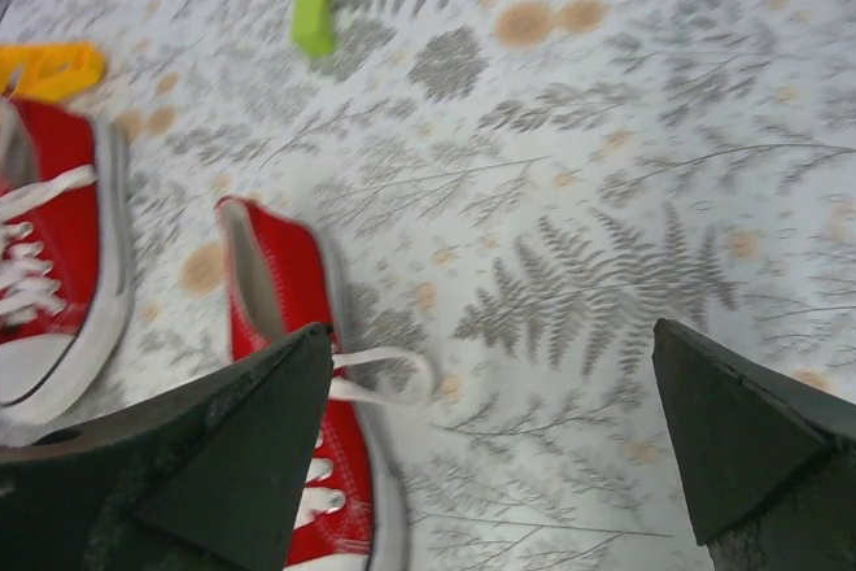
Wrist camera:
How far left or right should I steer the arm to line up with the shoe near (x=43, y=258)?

Left 31.9 cm.

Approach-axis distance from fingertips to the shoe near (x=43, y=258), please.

About 17.4 cm.

